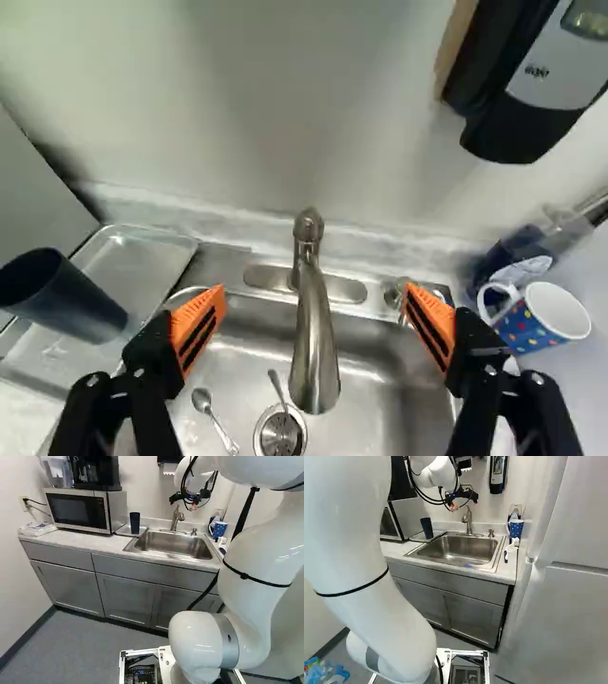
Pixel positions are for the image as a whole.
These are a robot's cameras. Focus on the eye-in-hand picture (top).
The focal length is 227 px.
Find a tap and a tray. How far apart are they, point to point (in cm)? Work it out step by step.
Tap: at (313, 347), depth ≈ 21.7 cm
Tray: at (151, 252), depth ≈ 50.8 cm
Offset across the image ≈ 37.0 cm
Depth offset = 50.8 − 21.7 = 29.1 cm
Straight-line distance = √(offset across the image² + depth offset²) = √(37.0² + 29.1²) = 47.1 cm
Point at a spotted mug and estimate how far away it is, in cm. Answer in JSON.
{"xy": [540, 323], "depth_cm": 30.6}
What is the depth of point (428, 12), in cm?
23.3
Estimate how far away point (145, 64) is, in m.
0.314
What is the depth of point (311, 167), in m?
0.397
